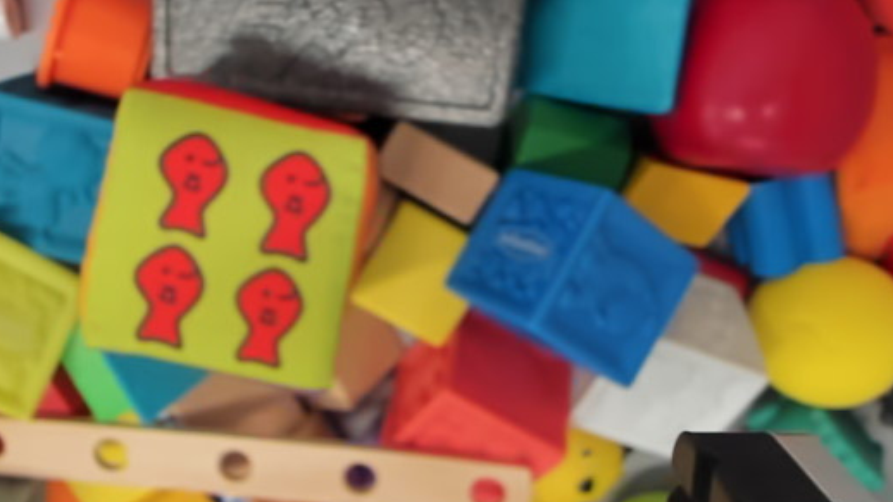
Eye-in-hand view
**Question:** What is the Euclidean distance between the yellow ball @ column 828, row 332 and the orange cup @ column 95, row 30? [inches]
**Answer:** approximately 11.6 inches

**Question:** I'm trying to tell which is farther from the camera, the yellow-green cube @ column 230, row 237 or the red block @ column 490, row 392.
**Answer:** the red block

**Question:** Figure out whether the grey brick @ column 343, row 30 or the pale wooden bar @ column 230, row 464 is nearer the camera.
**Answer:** the grey brick

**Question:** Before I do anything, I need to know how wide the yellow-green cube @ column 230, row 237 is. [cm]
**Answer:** approximately 7.6 centimetres

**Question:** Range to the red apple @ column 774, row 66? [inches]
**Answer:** approximately 11.6 inches

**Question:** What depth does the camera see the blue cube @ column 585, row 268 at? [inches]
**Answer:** approximately 11.4 inches

